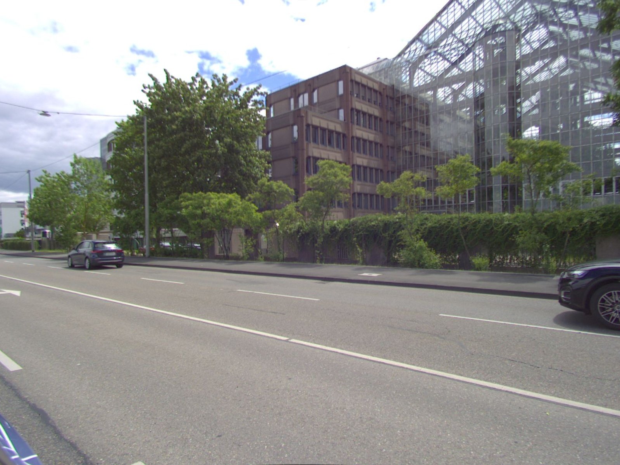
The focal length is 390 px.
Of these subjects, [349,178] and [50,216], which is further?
[50,216]

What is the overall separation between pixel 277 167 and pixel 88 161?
2137cm

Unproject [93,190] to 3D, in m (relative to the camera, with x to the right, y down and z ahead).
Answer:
(-24.78, -4.67, 43.86)

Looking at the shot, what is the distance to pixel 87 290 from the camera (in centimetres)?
1170

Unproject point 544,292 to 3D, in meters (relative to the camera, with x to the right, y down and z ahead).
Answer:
(5.53, 1.38, 9.20)

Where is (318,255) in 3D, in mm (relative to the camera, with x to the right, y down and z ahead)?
(439, 1137, 19412)

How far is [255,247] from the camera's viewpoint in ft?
82.4

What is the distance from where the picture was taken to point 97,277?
1617 centimetres

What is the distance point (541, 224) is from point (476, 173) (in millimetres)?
2845

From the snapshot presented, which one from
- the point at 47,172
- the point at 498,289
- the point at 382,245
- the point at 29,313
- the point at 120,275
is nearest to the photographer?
the point at 29,313

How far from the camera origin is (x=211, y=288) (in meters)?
12.0

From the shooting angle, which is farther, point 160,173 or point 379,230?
point 160,173

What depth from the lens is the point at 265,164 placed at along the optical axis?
108ft

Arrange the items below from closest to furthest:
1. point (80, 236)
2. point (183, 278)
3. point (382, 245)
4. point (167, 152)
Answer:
point (183, 278)
point (382, 245)
point (167, 152)
point (80, 236)

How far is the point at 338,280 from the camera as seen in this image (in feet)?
42.7

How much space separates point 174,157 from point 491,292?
24.5 m

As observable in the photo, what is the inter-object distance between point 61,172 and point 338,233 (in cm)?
3608

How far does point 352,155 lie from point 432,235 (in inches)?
1047

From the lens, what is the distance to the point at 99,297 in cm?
1029

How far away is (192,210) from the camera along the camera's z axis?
2497cm

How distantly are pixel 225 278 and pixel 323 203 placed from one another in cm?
668

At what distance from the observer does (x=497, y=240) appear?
15.2 meters

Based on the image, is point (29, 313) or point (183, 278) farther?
point (183, 278)
